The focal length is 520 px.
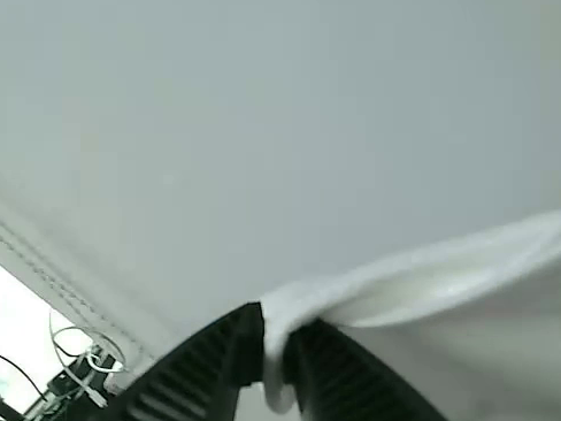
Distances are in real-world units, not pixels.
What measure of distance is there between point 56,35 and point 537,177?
518mm

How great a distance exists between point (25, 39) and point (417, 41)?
0.41 m

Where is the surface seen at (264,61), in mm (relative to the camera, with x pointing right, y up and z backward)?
(-16, 153, -540)

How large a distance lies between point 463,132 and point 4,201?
0.52 m

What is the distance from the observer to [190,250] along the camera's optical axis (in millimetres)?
595

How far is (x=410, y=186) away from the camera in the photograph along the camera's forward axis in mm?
543

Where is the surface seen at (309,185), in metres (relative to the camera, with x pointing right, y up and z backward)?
(0.032, 0.027, -0.559)

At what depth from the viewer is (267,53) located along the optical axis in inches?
21.16

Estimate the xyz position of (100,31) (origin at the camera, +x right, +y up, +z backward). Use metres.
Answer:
(-0.185, 0.184, -0.552)

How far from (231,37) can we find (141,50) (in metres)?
0.10

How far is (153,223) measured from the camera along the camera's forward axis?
59.5 cm

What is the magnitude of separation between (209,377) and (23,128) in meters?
0.57

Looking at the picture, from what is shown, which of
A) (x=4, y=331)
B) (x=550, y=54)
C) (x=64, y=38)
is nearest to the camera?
(x=550, y=54)

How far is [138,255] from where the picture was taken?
606 millimetres

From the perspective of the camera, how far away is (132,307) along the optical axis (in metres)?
0.62

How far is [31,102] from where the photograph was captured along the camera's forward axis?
581mm

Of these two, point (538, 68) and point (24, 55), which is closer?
point (538, 68)

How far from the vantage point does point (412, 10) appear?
20.06 inches

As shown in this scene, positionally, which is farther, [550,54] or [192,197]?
[192,197]

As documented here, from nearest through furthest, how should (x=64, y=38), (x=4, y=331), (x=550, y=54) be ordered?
(x=550, y=54), (x=64, y=38), (x=4, y=331)

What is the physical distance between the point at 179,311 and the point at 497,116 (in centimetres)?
40.7

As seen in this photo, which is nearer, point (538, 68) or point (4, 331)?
point (538, 68)

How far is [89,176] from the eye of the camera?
595 mm
